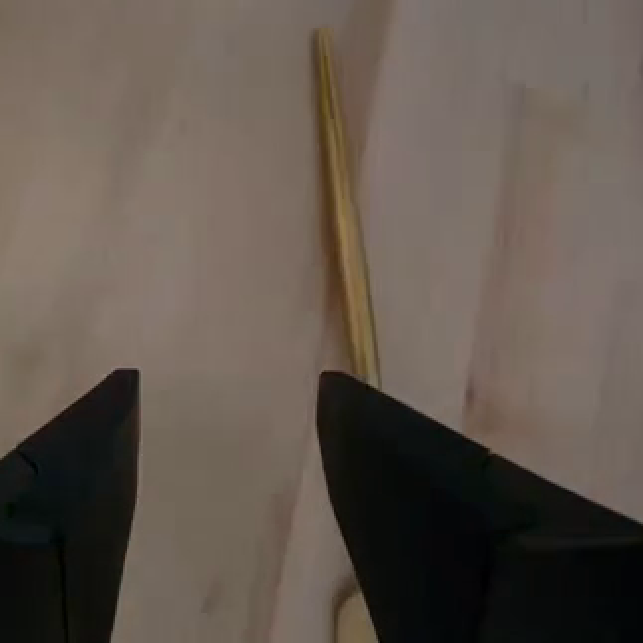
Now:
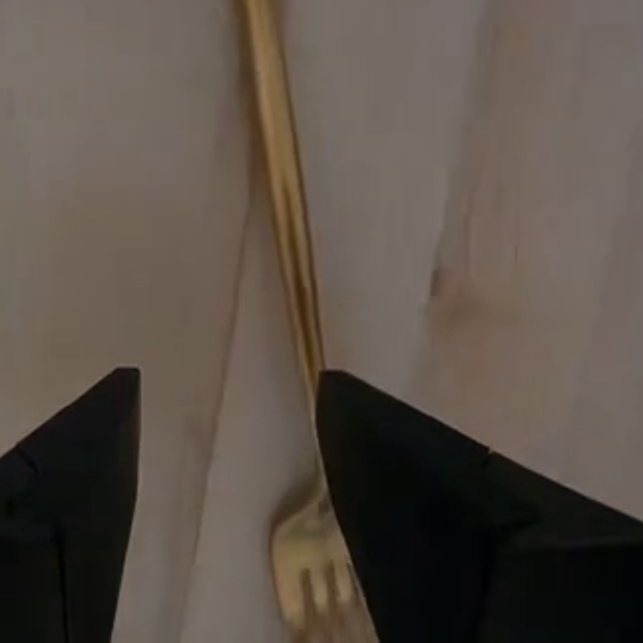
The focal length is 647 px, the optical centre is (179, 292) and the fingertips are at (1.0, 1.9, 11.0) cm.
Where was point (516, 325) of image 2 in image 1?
[533, 439]
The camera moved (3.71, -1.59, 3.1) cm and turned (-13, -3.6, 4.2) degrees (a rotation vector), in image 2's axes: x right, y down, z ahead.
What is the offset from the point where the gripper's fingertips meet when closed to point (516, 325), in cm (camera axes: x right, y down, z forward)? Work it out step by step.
In image 1: (533, 439)
Lens distortion: small
With the camera's turn undone = (533, 439) rotated by (13, 3.6, -4.2) degrees = (584, 264)
Shift in x = 584 - 516 = 68 px
Pixels from centre = 584 - 179 = 405 px
Depth = (focal length * move right - pixels from centre * move ahead) / shift = (647 * 3.71 - 405 * 3.1) / 68 = (2400.37 - 1255.5) / 68 = 1144.87 / 68 = 16.8 cm
Right of the camera = (x - centre x) * depth / focal length = (516 - 179) * 16.8 / 647 = 8.8 cm
Down from the camera = (y - centre y) * depth / focal length = (325 - 292) * 16.8 / 647 = 0.9 cm
Offset = (right, down, depth) - fingertips = (8.8, 0.9, 16.8) - (1.0, 1.9, 11.0) = (7.8, -1.0, 5.8) cm
Would closing now pinch that exact spot? no
